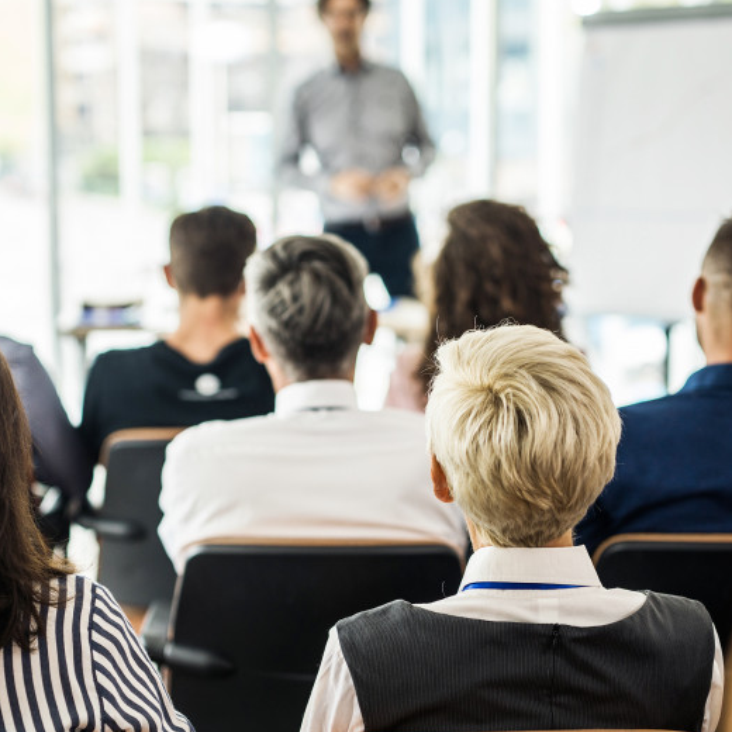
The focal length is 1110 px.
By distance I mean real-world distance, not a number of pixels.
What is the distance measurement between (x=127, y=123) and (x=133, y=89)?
19 cm

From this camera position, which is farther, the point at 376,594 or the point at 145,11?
the point at 145,11

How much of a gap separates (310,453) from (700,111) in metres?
3.38

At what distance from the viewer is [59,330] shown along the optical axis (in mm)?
3934

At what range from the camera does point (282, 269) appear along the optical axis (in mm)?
2389

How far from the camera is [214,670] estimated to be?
6.06 feet

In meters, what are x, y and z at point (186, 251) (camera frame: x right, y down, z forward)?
(-0.47, -0.30, 2.87)

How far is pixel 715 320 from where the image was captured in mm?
2251

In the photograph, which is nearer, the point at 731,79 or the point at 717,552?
the point at 717,552

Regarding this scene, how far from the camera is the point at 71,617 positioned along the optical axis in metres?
1.25

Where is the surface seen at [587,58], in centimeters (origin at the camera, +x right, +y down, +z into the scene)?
(98, -136, 494)

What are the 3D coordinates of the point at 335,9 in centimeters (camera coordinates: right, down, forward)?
(-14, -167, 521)

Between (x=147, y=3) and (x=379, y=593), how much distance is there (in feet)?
17.2

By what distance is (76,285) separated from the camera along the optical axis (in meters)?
6.37

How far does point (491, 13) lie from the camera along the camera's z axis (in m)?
6.48

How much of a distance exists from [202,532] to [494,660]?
3.08 ft

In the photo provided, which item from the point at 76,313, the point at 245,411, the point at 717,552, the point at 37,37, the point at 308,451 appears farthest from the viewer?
the point at 37,37

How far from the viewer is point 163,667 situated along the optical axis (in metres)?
2.00

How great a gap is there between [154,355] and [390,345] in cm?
364

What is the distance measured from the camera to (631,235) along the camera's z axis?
491cm

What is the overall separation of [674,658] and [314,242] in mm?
1405

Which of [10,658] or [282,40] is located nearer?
[10,658]

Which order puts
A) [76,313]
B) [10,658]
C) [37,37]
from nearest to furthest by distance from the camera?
1. [10,658]
2. [76,313]
3. [37,37]
